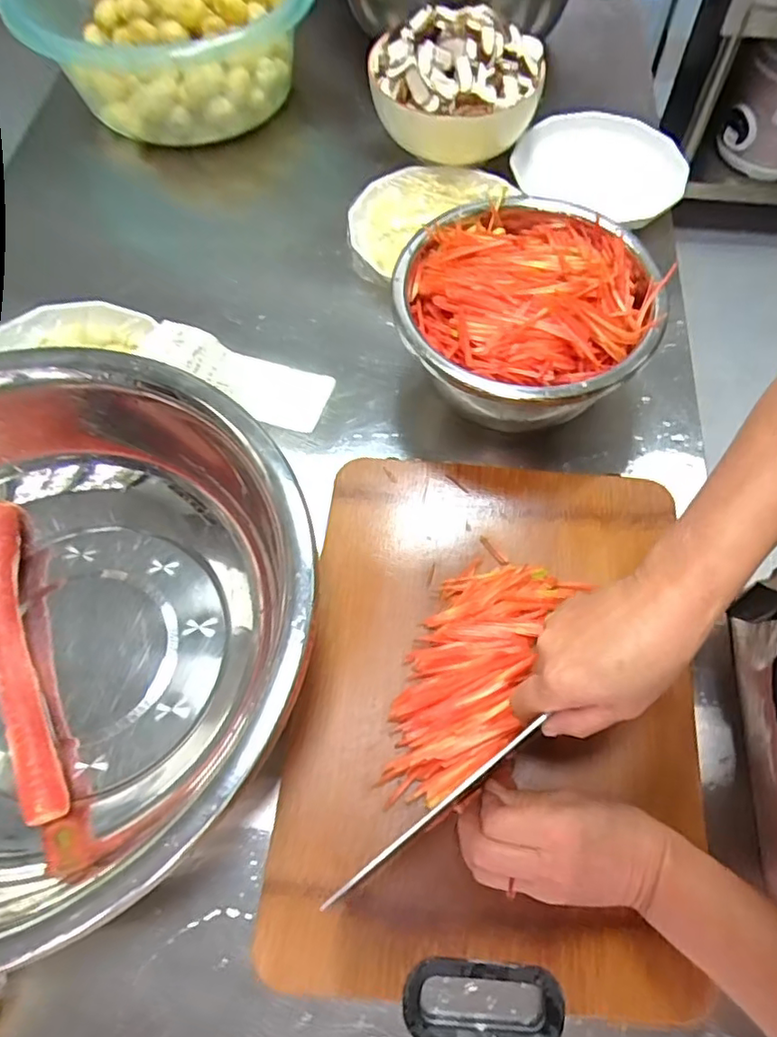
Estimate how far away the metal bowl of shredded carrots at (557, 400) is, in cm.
52.4
